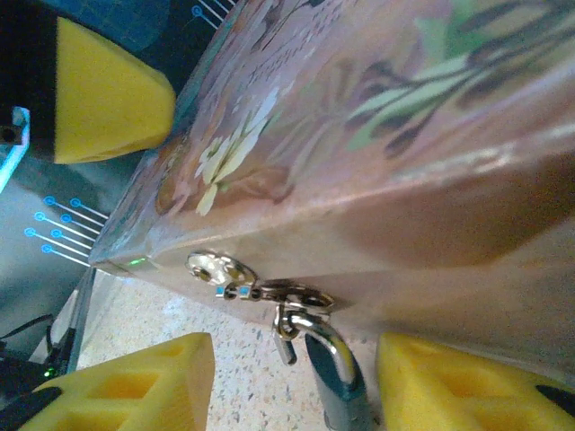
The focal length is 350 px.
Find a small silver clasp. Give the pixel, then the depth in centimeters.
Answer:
(256, 287), 8.7 centimeters

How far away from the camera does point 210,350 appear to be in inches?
3.67

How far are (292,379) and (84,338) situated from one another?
0.433 meters

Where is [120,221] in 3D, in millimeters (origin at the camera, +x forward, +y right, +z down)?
(151, -72, 1)

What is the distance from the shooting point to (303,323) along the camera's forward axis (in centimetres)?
8.7

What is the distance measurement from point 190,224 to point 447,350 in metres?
0.064

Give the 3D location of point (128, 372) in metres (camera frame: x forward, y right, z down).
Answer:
(0.072, -0.033, 0.032)

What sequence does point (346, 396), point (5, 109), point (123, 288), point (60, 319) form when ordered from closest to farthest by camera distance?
point (346, 396), point (5, 109), point (123, 288), point (60, 319)

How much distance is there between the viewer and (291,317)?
8.8 cm

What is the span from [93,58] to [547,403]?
0.166 m

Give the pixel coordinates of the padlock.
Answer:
(340, 391)

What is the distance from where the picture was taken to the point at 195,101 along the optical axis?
0.514ft

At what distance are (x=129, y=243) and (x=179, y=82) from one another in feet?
2.124

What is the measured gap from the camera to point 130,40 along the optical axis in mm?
626

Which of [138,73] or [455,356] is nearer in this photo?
[455,356]

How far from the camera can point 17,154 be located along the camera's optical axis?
61.6 cm

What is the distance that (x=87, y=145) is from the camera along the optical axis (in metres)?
0.142

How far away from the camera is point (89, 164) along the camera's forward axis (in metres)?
0.667

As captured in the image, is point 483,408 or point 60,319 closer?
point 483,408
